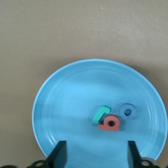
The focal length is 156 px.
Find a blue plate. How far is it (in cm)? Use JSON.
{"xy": [66, 107], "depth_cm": 24.4}
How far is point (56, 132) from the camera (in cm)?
25.1
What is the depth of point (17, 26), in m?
0.229
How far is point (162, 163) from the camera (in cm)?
25.8
